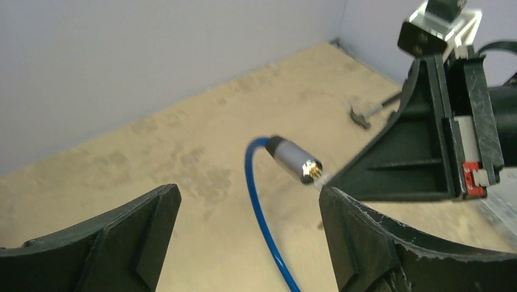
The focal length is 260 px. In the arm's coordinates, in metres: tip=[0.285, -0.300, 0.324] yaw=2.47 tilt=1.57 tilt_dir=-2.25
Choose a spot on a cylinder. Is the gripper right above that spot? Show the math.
Cylinder: pixel (295, 161)
Where the gripper would land: below the image
Error right in the image ≈ 0.034 m
Error up in the image ≈ 0.057 m
Image right, in the arm's axes = (cos(yaw), sin(yaw)) = (cos(2.47), sin(2.47)) = (-0.783, 0.622)
Image up, in the arm's axes = (-sin(yaw), cos(yaw)) = (-0.622, -0.783)
Move = error right × image right + error up × image up = 0.034 × (-0.783, 0.622) + 0.057 × (-0.622, -0.783) = (-0.062, -0.023) m
New position = tip + move = (0.285, -0.300) + (-0.062, -0.023) = (0.223, -0.323) m
Length of the move = √((-0.062)² + (-0.023)²) = 0.066 m
Lined up (within 0.02 m)? 0.066 ≥ 0.02, so no
